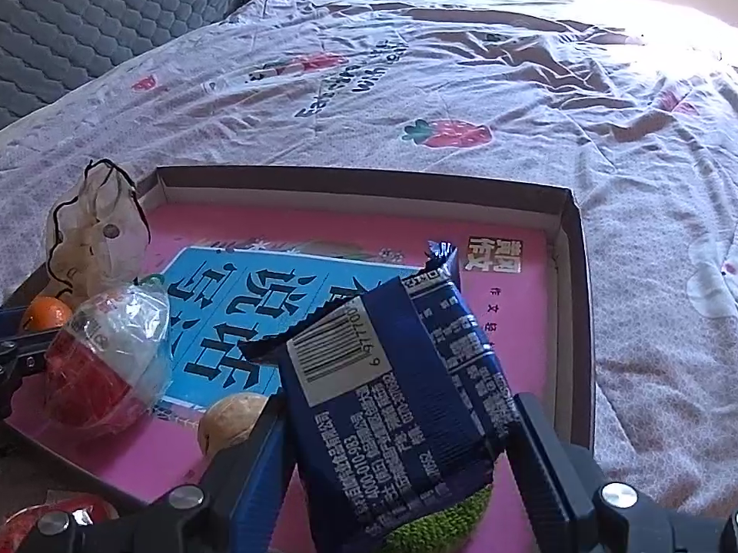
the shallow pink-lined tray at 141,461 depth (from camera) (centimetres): 17
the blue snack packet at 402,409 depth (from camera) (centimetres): 10
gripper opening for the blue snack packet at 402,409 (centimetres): 5
